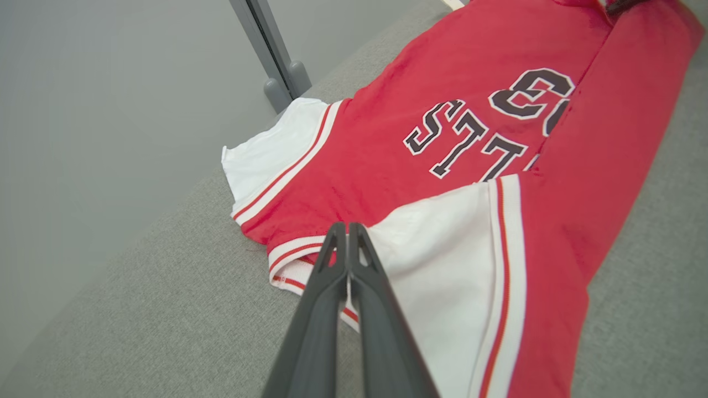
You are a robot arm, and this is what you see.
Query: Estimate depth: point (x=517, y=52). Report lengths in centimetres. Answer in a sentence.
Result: The camera is separated from point (x=517, y=52) by 25.9 centimetres.
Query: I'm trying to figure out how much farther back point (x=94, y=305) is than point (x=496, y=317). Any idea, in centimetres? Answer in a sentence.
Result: The depth of point (x=94, y=305) exceeds that of point (x=496, y=317) by 9.6 centimetres.
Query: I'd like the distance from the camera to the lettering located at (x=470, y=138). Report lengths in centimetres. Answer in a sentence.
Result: Seen from the camera, the lettering located at (x=470, y=138) lies at a depth of 21.6 centimetres.
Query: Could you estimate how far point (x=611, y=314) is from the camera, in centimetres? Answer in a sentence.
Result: The estimated depth of point (x=611, y=314) from the camera is 14.6 centimetres.
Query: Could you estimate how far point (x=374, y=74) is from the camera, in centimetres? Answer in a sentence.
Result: The distance between the camera and point (x=374, y=74) comes out to 30.2 centimetres.
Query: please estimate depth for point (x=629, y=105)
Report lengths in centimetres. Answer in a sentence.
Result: From where the picture was taken, point (x=629, y=105) is about 19.1 centimetres away.
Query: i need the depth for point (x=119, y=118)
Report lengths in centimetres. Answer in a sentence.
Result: The distance from the camera to point (x=119, y=118) is 43.2 centimetres.
